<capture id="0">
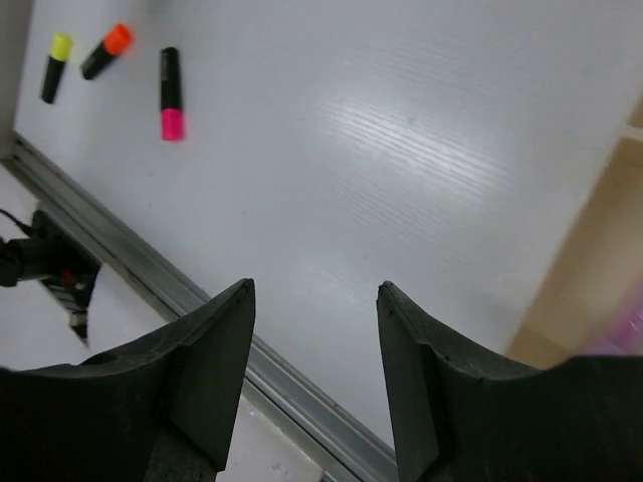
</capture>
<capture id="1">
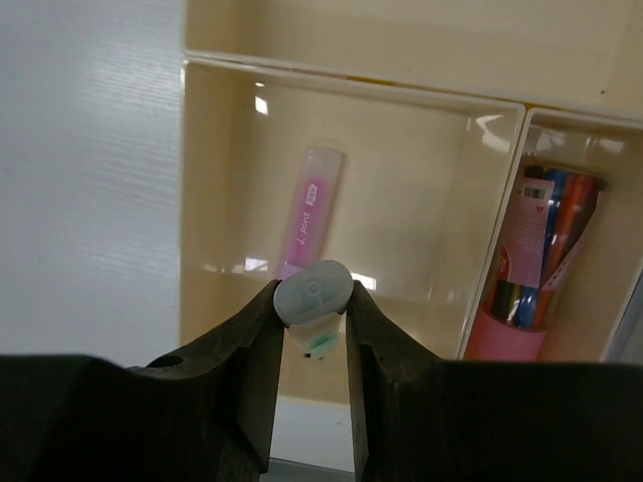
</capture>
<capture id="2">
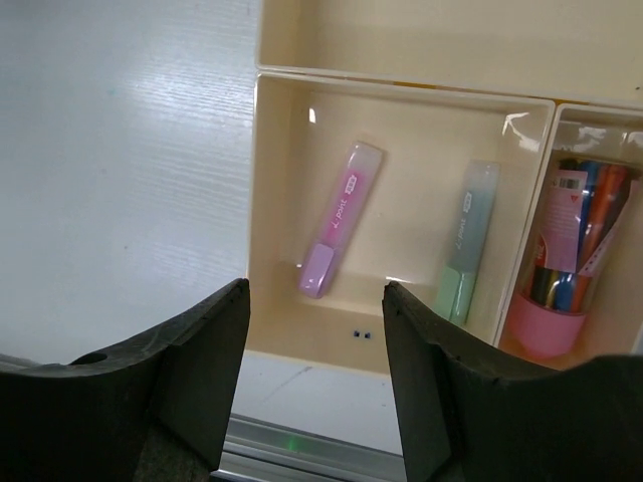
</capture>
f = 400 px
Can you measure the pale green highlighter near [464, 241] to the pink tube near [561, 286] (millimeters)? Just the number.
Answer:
63
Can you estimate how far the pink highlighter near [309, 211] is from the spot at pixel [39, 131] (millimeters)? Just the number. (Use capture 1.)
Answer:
179
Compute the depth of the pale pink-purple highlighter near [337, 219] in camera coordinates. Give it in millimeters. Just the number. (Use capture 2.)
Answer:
285
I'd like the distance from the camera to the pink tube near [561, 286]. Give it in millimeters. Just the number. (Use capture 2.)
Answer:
238
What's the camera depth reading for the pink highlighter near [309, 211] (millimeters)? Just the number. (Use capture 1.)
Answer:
253
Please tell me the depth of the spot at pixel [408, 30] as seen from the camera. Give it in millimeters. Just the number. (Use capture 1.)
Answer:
221
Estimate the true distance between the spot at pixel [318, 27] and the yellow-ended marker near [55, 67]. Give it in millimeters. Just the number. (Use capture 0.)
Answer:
461
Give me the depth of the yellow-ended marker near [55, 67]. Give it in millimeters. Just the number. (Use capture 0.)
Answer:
580
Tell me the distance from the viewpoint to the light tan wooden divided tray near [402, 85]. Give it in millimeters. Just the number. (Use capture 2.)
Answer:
194
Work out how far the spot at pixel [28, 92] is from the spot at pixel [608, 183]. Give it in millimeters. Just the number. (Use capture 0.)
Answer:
815
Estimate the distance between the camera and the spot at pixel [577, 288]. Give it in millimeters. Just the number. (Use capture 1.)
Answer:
222
